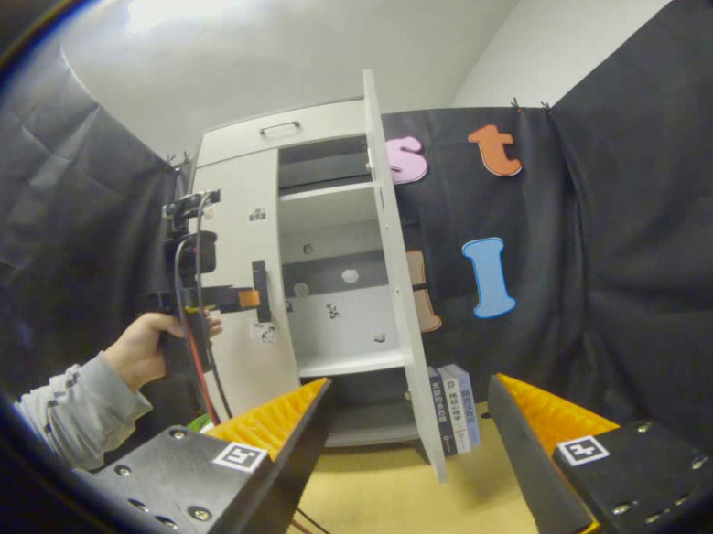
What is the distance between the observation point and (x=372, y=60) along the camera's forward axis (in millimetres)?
1587

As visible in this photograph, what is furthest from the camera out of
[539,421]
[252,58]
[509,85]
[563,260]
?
[252,58]

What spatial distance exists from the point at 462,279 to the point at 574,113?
891 millimetres

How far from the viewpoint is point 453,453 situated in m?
0.598

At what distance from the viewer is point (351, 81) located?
1.810 meters

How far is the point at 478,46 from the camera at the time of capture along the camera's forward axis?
1354 millimetres

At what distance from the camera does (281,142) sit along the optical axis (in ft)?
2.261

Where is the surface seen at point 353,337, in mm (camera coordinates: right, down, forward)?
(-13, 247, 881)

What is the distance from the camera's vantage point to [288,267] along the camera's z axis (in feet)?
3.034

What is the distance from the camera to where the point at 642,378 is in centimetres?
55.3

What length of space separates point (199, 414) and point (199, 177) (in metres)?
0.984

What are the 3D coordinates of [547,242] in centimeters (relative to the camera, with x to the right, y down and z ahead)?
(67.1, -9.6, 87.2)

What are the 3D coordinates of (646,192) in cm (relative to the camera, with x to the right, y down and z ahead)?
(86.1, -25.9, 52.5)

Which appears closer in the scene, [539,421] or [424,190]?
[539,421]

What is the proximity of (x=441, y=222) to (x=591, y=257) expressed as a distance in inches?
23.46

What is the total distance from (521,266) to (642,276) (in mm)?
448

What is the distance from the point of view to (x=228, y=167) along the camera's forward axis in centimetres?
67.6

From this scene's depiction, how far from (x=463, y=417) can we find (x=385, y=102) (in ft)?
8.158

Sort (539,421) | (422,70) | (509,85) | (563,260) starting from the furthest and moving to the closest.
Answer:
(422,70) → (509,85) → (563,260) → (539,421)

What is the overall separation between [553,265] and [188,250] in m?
1.047

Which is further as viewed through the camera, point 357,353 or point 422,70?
point 422,70

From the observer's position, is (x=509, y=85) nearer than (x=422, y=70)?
Yes

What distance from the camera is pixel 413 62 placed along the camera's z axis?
1609mm
